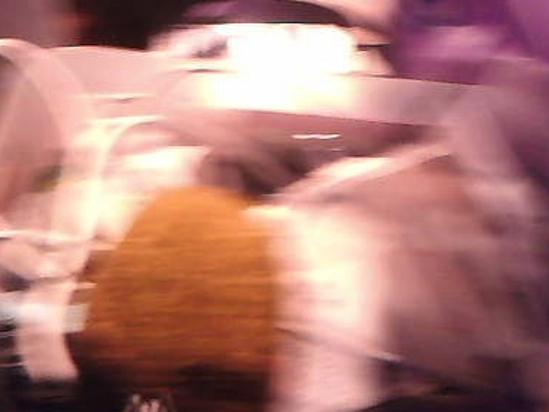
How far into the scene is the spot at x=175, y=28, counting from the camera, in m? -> 0.385
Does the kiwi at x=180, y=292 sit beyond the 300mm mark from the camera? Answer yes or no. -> No.
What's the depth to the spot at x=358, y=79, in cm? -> 27.6
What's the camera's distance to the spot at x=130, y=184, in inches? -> 10.3
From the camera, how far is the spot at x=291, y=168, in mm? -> 298
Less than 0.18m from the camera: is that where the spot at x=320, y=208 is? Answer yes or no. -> No.
